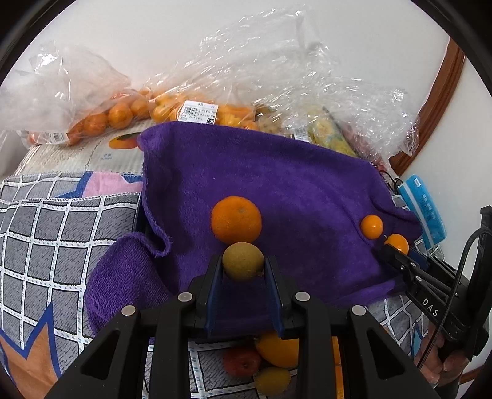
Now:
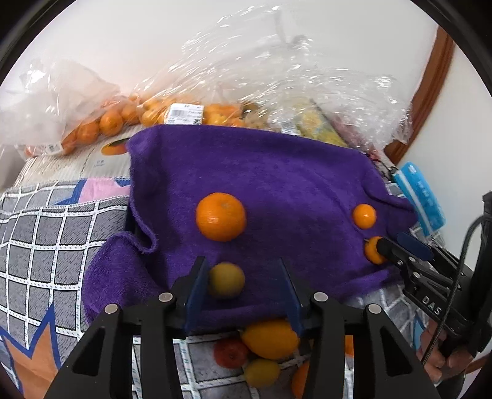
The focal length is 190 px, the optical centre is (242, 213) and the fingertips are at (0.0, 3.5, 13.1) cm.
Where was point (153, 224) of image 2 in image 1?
[165, 225]
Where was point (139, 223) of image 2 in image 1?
[152, 224]
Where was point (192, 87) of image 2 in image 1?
[206, 86]
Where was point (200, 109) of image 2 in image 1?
[213, 109]
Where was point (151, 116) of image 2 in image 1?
[163, 112]
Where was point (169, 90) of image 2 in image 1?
[183, 87]
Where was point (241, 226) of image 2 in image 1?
[257, 231]
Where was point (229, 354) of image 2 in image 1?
[241, 362]
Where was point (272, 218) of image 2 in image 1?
[284, 224]
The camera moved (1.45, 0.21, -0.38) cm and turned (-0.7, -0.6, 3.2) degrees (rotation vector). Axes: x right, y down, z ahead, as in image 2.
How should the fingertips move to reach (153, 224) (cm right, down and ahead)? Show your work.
In image 1: (165, 225)
Lens distortion: too large to triangulate
Depth ≈ 14.2 cm
Right of the camera ≈ -7.2 cm
Down from the camera ≈ 0.9 cm
From the fingertips = (right, down, depth) − fingertips = (-7.2, 0.9, 14.2) − (0.0, 3.5, 13.1) = (-7.2, -2.6, 1.1) cm
Between the fingers? no
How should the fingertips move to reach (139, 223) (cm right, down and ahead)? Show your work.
In image 1: (152, 224)
Lens distortion: too large to triangulate
Depth ≈ 12.0 cm
Right of the camera ≈ -7.3 cm
Down from the camera ≈ 0.7 cm
From the fingertips = (right, down, depth) − fingertips = (-7.3, 0.7, 12.0) − (0.0, 3.5, 13.1) = (-7.3, -2.8, -1.1) cm
Between the fingers? no
